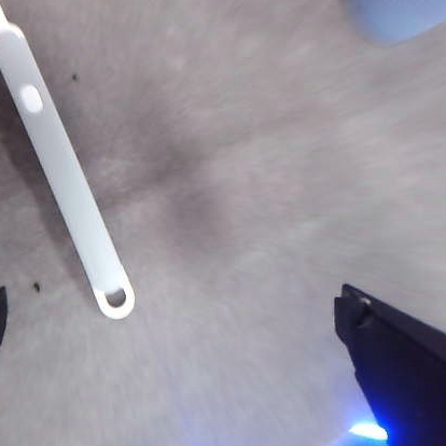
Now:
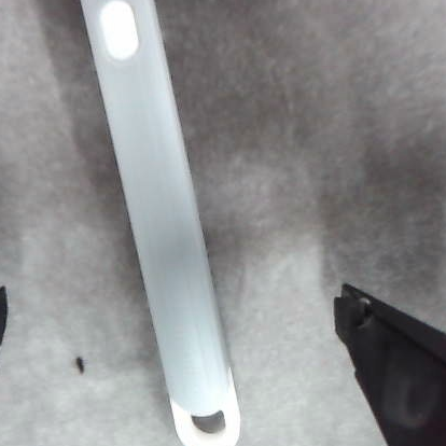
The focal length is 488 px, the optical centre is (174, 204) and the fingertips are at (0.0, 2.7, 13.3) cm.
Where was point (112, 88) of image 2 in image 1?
[33, 127]
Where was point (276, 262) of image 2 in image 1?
[135, 207]
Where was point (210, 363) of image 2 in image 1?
[111, 259]
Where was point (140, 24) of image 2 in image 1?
[42, 95]
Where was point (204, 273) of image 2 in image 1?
[98, 216]
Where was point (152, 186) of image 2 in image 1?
[64, 173]
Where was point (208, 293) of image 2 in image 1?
[104, 226]
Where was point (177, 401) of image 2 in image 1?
[96, 286]
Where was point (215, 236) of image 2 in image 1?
[101, 200]
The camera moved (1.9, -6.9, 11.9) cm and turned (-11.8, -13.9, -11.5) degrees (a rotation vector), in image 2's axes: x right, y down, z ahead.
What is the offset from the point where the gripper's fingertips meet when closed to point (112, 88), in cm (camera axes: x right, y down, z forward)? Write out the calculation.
In image 1: (33, 127)
Lens distortion: small
With the camera's turn undone = (33, 127) rotated by (11.8, 13.9, 11.5) degrees = (179, 8)
Disparity in y = 8 - 88 = -80 px
Pixels from centre = 8 - 204 = -196 px
Depth = (focal length · move down - pixels from centre · move ahead) / disparity = (488 · (-6.9) - (-196) · 11.9) / (-80) = (-3367.2 - (-2332.4)) / (-80) = -1034.8 / (-80) = 12.9 cm
Right of the camera = (x - centre x) · depth / focal length = (112 - 174) · 12.9 / 488 = -1.6 cm
Down from the camera = (y - centre y) · depth / focal length = (88 - 204) · 12.9 / 488 = -3.1 cm
Offset = (right, down, depth) - fingertips = (-1.6, -3.1, 12.9) - (0.0, 2.7, 13.3) = (-1.6, -5.8, -0.4) cm
Would the fingertips close on that exact spot? no
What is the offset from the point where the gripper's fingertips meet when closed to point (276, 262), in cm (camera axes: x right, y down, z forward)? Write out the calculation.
In image 1: (135, 207)
Lens distortion: small
With the camera's turn undone = (135, 207) rotated by (11.8, 13.9, 11.5) degrees = (265, 109)
Disparity in y = 109 - 262 = -153 px
Pixels from centre = 109 - 204 = -95 px
Depth = (focal length · move down - pixels from centre · move ahead) / disparity = (488 · (-6.9) - (-95) · 11.9) / (-153) = (-3367.2 - (-1130.5)) / (-153) = -2236.7 / (-153) = 14.6 cm
Right of the camera = (x - centre x) · depth / focal length = (276 - 174) · 14.6 / 488 = 3.1 cm
Down from the camera = (y - centre y) · depth / focal length = (262 - 204) · 14.6 / 488 = 1.7 cm
Offset = (right, down, depth) - fingertips = (3.1, 1.7, 14.6) - (0.0, 2.7, 13.3) = (3.1, -1.0, 1.3) cm
Would the fingertips close on that exact spot? no
